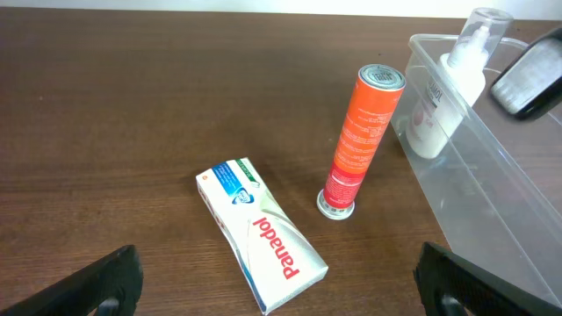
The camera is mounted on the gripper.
Between point [485, 256] and point [339, 23], how far is it?
A) 103.3 centimetres B) 48.0 centimetres
B)
Depth estimate for point [339, 23], please.
A) 110.9 centimetres B) 55.3 centimetres C) 27.6 centimetres
B)
Could you work out the distance between point [339, 93] and point [234, 133]?
A) 16.2 centimetres B) 32.5 centimetres
A)
